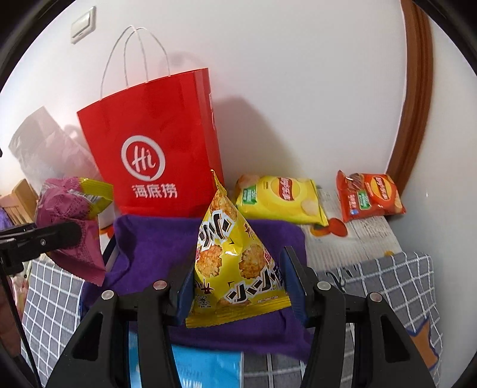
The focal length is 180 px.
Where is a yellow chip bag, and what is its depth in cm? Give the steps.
Location: (290, 200)
Opposite edges: (235, 194), (319, 203)
Size in pixels = sqrt((319 - 235)^2 + (203 - 194)^2) = 84 px
Real size ≈ 16.6 cm
Distance from the camera = focal length * real size / size in pixels = 180 * 16.6 / 84 = 35.6 cm
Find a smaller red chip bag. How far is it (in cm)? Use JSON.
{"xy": [365, 194], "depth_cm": 33.9}
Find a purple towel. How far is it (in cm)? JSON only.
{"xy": [151, 244], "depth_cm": 31.4}
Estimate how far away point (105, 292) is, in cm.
6.0
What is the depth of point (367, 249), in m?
0.287
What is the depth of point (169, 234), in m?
0.325
